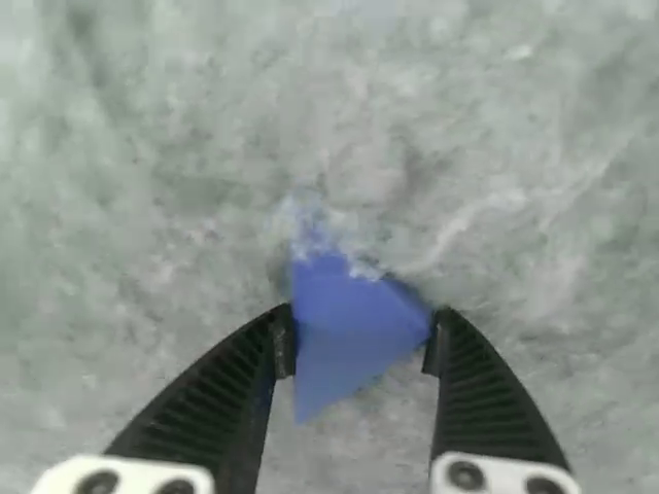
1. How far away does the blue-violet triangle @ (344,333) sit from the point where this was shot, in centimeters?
11.7 centimeters
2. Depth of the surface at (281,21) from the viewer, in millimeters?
90 millimeters
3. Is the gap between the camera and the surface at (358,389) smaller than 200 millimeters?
yes
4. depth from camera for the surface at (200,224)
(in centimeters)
11.0 centimeters
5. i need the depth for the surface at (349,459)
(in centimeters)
14.2 centimeters
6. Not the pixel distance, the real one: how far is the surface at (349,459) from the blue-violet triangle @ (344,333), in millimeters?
50 millimeters
